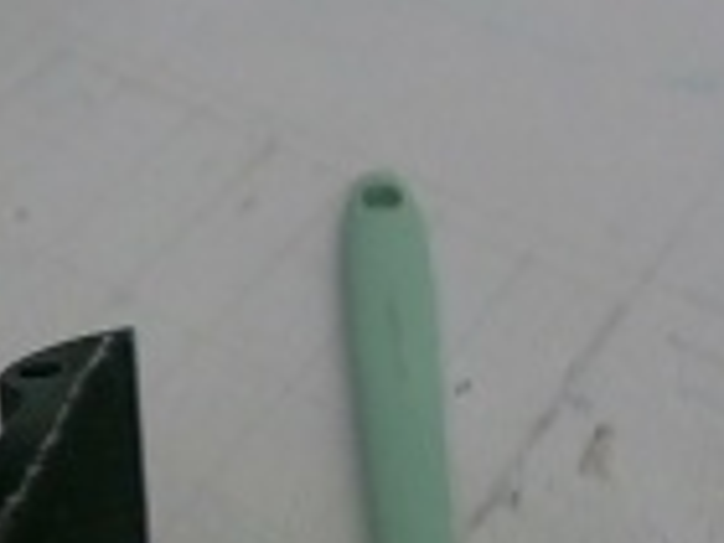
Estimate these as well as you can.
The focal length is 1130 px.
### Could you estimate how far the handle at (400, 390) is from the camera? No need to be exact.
189 mm.

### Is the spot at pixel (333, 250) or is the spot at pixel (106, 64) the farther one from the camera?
The spot at pixel (106, 64).

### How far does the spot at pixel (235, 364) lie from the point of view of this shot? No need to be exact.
196 mm.

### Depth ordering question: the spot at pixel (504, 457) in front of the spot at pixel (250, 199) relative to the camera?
Yes.

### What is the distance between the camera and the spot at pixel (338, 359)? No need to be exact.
196 mm.

